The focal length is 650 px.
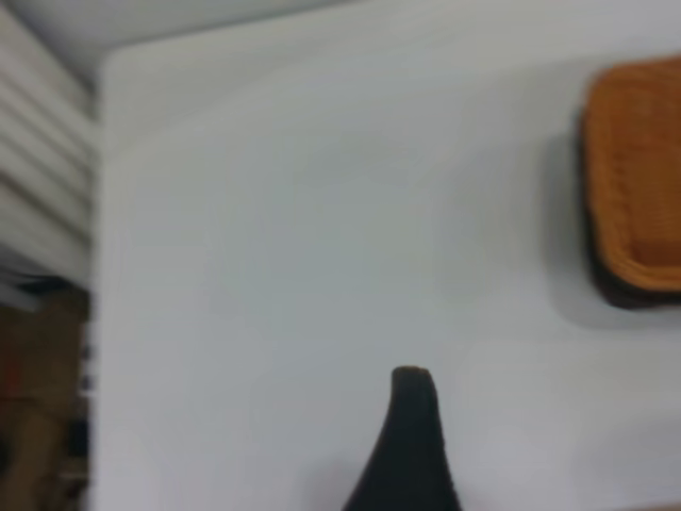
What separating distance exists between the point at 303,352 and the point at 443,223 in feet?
0.620

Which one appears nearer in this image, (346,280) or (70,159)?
(346,280)

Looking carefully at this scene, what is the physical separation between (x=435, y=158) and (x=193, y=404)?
0.345 metres

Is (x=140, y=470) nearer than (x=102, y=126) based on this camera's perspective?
Yes

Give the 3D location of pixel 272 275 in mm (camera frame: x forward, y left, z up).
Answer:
(659, 76, -12)

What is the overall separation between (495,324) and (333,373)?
0.160 metres

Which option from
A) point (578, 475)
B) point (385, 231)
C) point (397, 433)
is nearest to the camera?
point (397, 433)

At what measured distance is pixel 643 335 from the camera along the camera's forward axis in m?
0.596

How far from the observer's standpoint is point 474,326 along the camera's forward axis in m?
0.618

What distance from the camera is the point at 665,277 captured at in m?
0.488

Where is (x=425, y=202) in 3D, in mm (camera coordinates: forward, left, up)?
(660, -78, 62)

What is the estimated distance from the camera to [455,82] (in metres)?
0.694

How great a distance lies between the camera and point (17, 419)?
155.8cm

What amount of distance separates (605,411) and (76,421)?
4.304 feet

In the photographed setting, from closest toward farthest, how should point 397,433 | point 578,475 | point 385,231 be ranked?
1. point 397,433
2. point 578,475
3. point 385,231

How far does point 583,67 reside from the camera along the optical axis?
2.228ft

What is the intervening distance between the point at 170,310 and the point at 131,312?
4.1 cm

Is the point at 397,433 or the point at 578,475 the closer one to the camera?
the point at 397,433

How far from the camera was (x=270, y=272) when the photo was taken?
66.0 centimetres

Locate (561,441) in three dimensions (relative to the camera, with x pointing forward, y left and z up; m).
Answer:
(0.580, -0.188, -0.157)

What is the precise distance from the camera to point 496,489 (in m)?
0.575

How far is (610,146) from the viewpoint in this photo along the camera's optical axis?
0.603 metres

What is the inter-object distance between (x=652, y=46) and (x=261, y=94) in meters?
0.412
